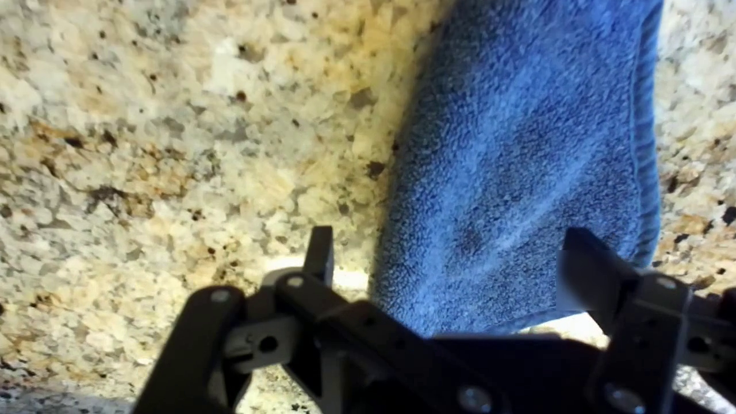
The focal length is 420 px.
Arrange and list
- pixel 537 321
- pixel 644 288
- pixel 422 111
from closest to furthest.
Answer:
pixel 644 288, pixel 422 111, pixel 537 321

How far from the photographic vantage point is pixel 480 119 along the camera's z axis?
17.6cm

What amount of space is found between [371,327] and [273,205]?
14.6 centimetres

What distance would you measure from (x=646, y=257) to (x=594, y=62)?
0.397 feet

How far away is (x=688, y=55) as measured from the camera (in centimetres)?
19.0

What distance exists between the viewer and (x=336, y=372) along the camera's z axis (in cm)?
9.9

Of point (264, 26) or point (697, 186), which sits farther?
point (697, 186)

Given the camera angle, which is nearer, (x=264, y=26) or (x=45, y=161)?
(x=264, y=26)

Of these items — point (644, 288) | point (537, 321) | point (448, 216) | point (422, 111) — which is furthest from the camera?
point (537, 321)

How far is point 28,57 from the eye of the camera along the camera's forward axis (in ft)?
0.605

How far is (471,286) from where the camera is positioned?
24.2 centimetres

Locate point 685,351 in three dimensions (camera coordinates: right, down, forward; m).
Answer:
(0.085, 0.039, 0.115)

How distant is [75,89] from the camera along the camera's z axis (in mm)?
192

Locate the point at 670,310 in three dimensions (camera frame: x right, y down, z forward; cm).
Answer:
(7.0, 2.4, 9.8)

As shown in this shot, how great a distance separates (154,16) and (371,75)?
0.095 metres

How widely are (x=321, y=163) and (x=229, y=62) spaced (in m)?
0.062

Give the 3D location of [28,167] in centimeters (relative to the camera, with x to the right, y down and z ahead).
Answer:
(-17.0, -2.0, 21.0)

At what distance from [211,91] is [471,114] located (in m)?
0.117

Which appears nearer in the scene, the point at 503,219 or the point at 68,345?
the point at 503,219

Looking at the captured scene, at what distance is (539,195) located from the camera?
0.678 ft

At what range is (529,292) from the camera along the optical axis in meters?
0.245

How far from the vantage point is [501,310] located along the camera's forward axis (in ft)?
0.826
